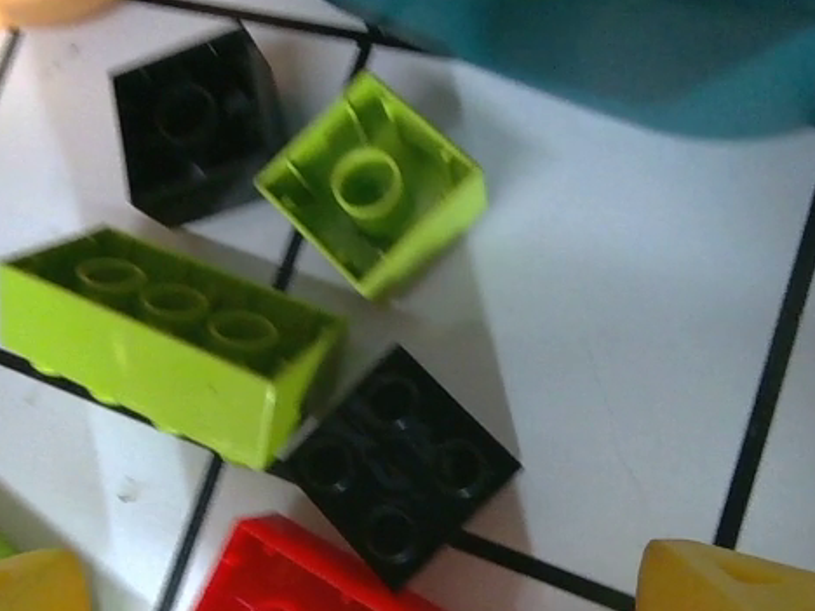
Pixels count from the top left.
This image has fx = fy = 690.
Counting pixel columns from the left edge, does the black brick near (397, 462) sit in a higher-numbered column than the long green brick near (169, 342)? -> yes
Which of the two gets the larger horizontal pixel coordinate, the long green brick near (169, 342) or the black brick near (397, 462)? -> the black brick
